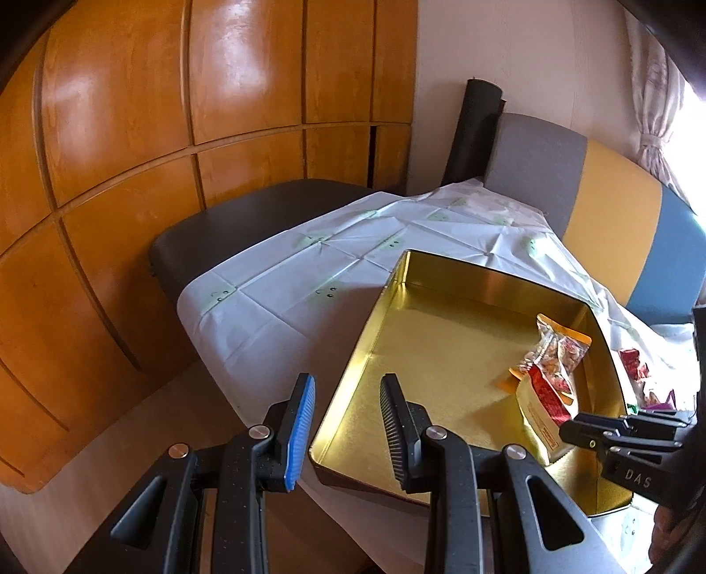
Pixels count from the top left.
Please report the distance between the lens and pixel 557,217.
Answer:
73 cm
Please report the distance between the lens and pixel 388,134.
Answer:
108 cm
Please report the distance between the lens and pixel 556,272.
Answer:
40 cm
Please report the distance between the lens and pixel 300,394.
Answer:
10 cm
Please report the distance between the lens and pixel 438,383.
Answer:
24 cm
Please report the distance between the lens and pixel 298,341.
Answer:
28 cm
